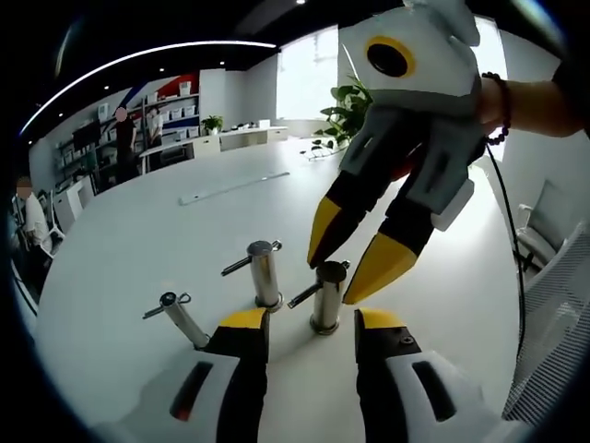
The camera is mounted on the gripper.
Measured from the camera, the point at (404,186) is 0.099 m away.
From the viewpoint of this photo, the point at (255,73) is 3.954 m away.
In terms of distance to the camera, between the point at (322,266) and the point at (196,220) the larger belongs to the point at (196,220).
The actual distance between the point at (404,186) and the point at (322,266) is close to 0.070 m.
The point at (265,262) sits 0.136 m from the camera.
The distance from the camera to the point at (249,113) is 4.697 m.
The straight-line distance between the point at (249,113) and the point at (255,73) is 1.204 m.
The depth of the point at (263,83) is 3.884 m.
